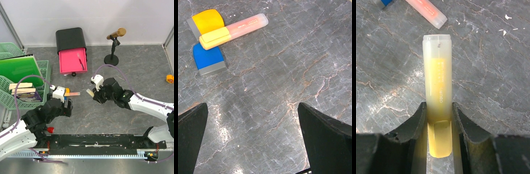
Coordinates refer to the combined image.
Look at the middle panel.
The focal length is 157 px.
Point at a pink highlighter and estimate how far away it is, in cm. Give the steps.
Location: (243, 27)
Edge pixels: (200, 43), (266, 17)
Span in the image = √((266 - 200)² + (43 - 17)²) = 71 px
Real span ≈ 11.7 cm
Depth = focal length × real span / span in the image = 157 × 11.7 / 71 = 25.9 cm
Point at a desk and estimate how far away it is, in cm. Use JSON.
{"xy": [280, 90], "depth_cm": 26.9}
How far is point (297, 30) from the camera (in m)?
0.280
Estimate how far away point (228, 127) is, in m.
0.259
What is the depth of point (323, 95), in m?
0.273
